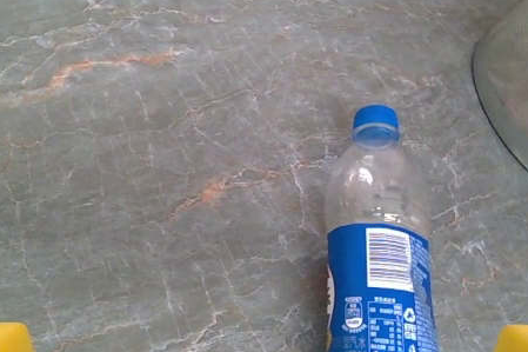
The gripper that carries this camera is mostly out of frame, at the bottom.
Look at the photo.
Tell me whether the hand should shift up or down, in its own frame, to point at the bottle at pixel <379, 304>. down
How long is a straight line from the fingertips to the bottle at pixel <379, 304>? 15.1 cm
